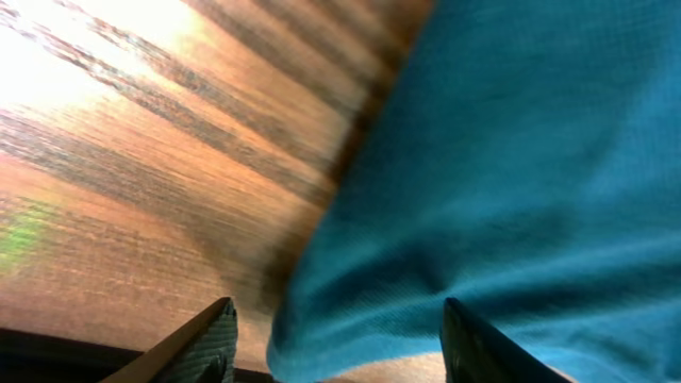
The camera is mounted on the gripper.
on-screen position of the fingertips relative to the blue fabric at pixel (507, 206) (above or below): below
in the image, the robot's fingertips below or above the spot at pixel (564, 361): above
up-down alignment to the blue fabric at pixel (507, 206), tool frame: up by 3cm
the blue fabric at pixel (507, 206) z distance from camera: 8cm
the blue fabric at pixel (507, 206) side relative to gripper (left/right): right
